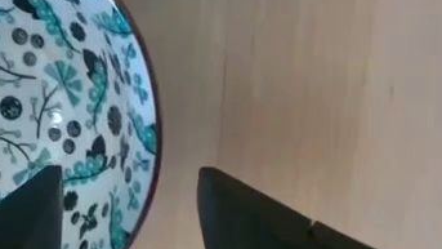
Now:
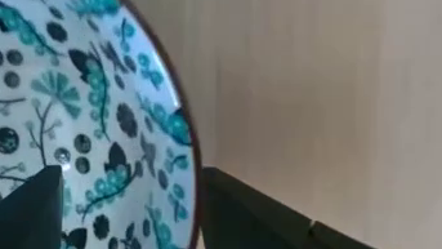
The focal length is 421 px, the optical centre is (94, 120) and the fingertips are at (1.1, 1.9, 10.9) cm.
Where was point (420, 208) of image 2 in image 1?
[397, 206]
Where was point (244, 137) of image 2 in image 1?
[243, 135]
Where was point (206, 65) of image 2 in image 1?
[214, 67]
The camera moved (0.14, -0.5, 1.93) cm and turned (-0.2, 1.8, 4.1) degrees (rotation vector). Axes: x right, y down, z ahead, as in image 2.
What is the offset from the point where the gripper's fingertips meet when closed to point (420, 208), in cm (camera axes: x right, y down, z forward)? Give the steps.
In image 1: (397, 206)
Lens distortion: small
Without the rotation = (397, 206) rotated by (0.2, -1.8, -4.1) degrees = (382, 182)
Shift in x = 382 - 420 = -38 px
Pixels from centre = 382 - 94 = 288 px
Depth = (focal length * move right - pixels from centre * move ahead) / shift = (421 * 0.14 - 288 * 1.93) / (-38) = (58.94 - 555.84) / (-38) = -496.9 / (-38) = 13.1 cm
Right of the camera ≈ 10.3 cm
Down from the camera ≈ 2.8 cm
Offset = (right, down, depth) - fingertips = (10.3, 2.8, 13.1) - (1.1, 1.9, 10.9) = (9.2, 0.9, 2.2) cm
Between the fingers? no
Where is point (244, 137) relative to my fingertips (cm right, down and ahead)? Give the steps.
In image 1: (243, 135)
Lens distortion: small
Without the rotation = (243, 135) rotated by (0.2, -1.8, -4.1) degrees = (229, 123)
Shift in x = 229 - 244 = -15 px
Pixels from centre = 229 - 94 = 135 px
Depth = (focal length * move right - pixels from centre * move ahead) / shift = (421 * 0.14 - 135 * 1.93) / (-15) = (58.94 - 260.55) / (-15) = -201.61 / (-15) = 13.4 cm
Right of the camera = (x - centre x) * depth / focal length = (244 - 94) * 13.4 / 421 = 4.8 cm
Down from the camera = (y - centre y) * depth / focal length = (137 - 120) * 13.4 / 421 = 0.5 cm
Offset = (right, down, depth) - fingertips = (4.8, 0.5, 13.4) - (1.1, 1.9, 10.9) = (3.7, -1.4, 2.5) cm
Between the fingers? no
